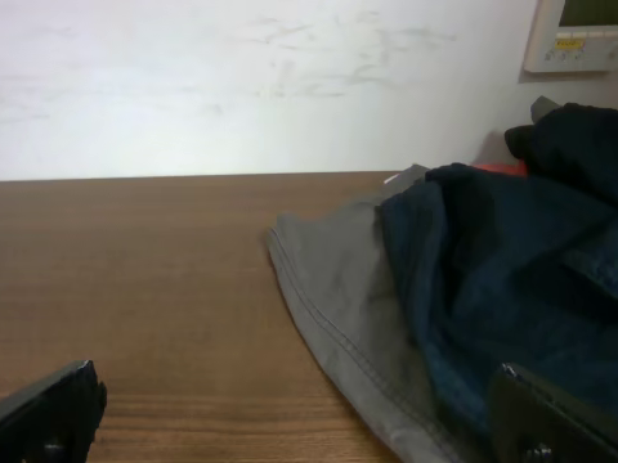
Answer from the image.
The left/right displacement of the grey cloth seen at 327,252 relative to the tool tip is 32 mm to the right.
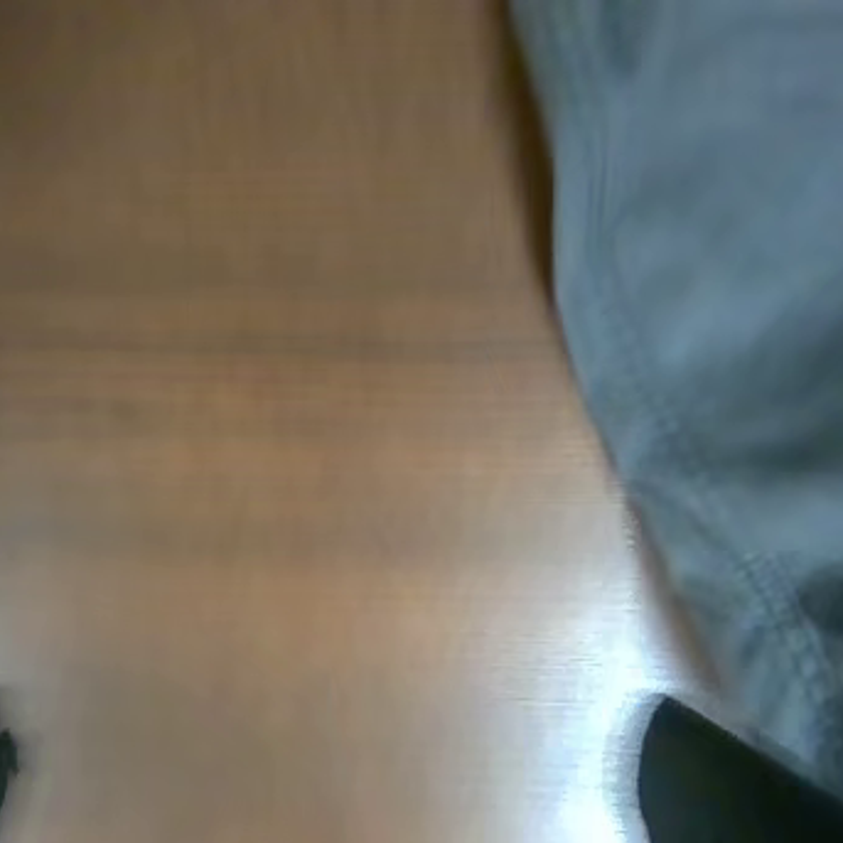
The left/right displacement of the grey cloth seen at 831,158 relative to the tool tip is 150 mm to the right.
